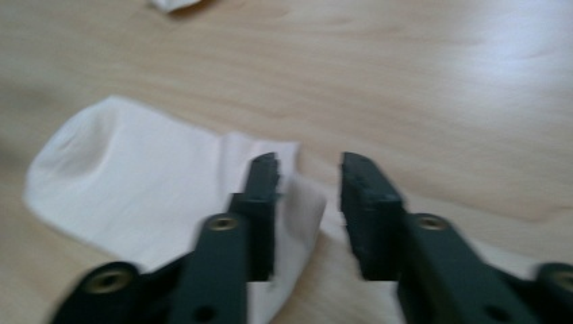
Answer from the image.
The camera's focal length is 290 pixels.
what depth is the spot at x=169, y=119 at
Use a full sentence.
From where the picture was taken, the spot at x=169, y=119 is about 18.6 centimeters away.

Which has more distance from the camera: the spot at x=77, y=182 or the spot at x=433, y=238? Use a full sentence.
Looking at the spot at x=433, y=238 and the spot at x=77, y=182, the one further back is the spot at x=77, y=182.

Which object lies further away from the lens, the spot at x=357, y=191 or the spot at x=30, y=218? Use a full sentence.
When the spot at x=357, y=191 and the spot at x=30, y=218 are compared by camera distance, the farther is the spot at x=30, y=218.

